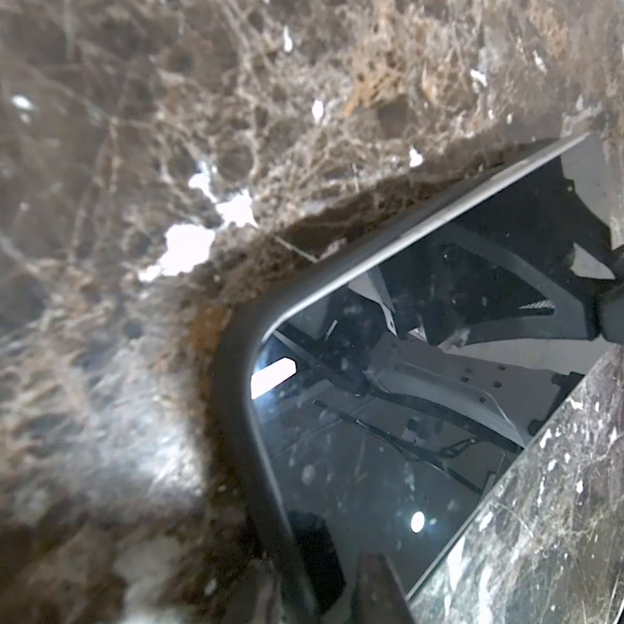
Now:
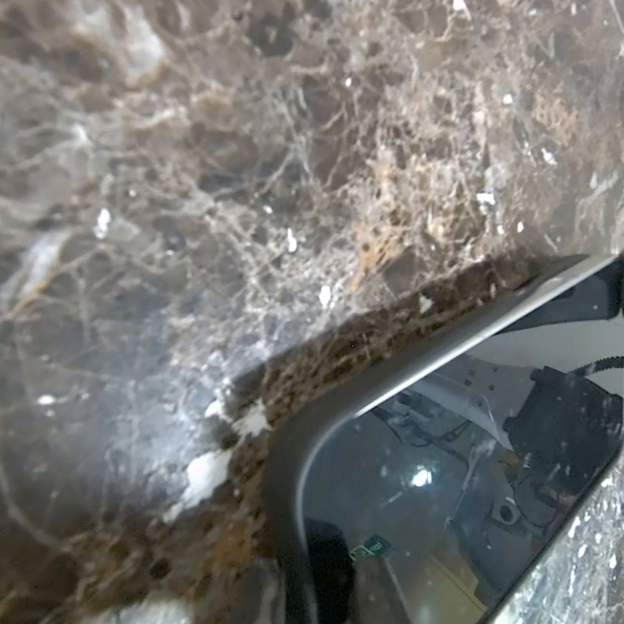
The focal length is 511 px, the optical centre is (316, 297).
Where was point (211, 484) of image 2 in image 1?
[192, 259]
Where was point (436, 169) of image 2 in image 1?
[433, 27]
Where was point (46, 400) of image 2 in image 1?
[21, 103]
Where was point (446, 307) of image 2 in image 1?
[435, 170]
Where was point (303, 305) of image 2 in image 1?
[295, 111]
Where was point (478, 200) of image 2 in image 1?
[472, 76]
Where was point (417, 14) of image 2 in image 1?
out of view
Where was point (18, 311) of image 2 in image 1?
out of view
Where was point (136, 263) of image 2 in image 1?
out of view
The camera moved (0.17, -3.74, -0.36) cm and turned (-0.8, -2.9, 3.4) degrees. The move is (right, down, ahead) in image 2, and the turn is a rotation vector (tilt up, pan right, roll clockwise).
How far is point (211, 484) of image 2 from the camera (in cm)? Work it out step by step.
Match in image 1: (192, 259)
Lens distortion: small, but non-square pixels can throw off triangulation
Depth by eye ≈ 9.1 cm
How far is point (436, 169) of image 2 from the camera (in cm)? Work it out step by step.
Match in image 1: (433, 27)
Lens distortion: small, but non-square pixels can throw off triangulation
Depth by eye ≈ 13.3 cm
